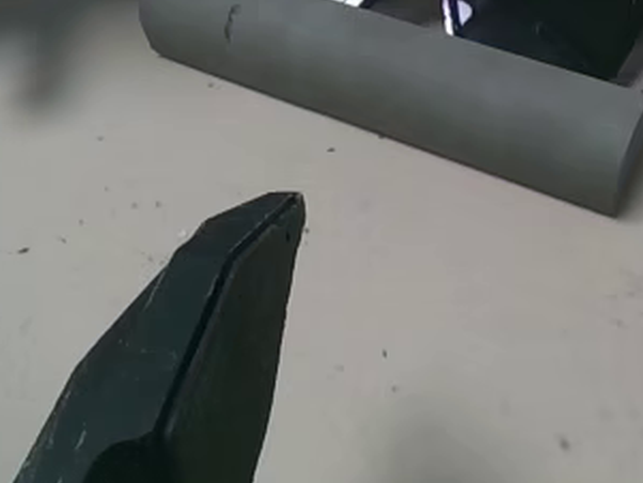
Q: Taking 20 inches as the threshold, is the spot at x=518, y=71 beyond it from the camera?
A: No
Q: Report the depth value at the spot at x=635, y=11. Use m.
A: 0.218 meters
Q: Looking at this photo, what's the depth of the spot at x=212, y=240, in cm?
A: 10.6 centimeters
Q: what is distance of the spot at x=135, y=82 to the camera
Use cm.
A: 25.4 centimeters
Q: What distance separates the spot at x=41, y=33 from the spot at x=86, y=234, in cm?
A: 9.1 centimeters
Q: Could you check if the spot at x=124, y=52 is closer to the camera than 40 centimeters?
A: Yes
